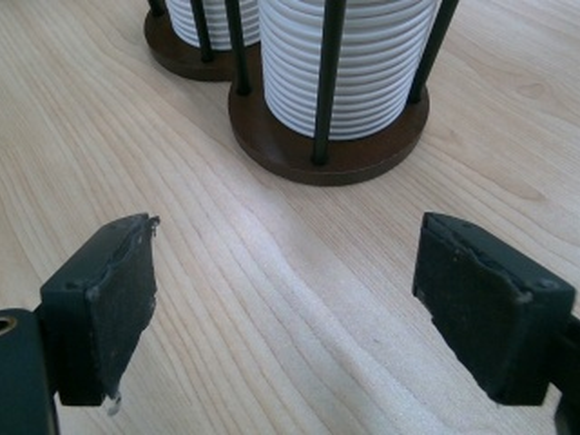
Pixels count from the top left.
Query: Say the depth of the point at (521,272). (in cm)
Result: about 7.3 cm
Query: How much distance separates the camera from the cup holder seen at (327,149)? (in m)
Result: about 0.185 m
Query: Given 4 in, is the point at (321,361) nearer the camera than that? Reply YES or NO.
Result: NO
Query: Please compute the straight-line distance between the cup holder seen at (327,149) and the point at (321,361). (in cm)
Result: about 9.3 cm
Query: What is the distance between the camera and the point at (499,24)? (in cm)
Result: about 26.2 cm
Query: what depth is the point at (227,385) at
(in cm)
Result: about 15.4 cm
